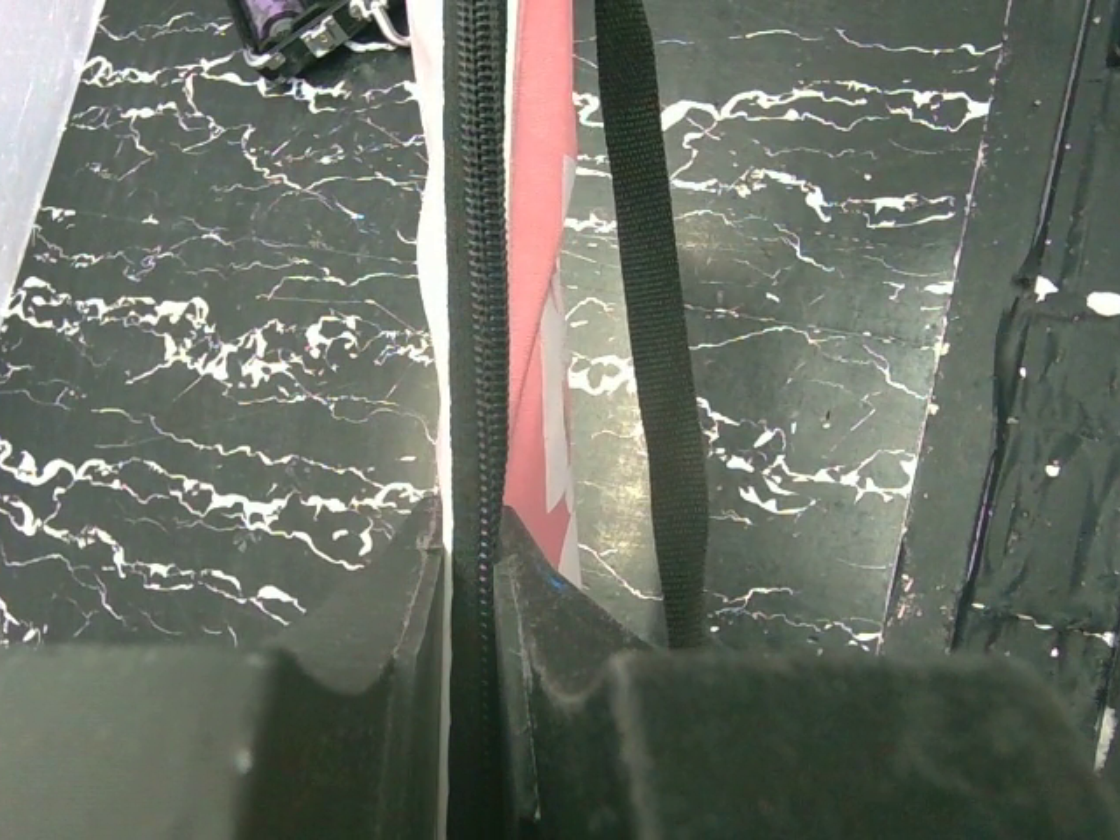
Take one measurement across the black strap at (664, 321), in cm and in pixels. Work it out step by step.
Actual span ≈ 1.7 cm
Edges: (629, 326), (685, 319)
Apparent span = √((685 - 629)² + (326 - 319)²) = 56 px
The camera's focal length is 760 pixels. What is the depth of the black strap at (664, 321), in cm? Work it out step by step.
Depth = focal length · actual span / apparent span = 760 · 1.7 / 56 = 23.1 cm
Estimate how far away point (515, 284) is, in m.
0.130
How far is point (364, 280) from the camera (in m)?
0.535
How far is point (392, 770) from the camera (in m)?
0.070
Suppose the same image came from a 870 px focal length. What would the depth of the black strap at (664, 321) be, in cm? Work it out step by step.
Depth = focal length · actual span / apparent span = 870 · 1.7 / 56 = 26.4 cm
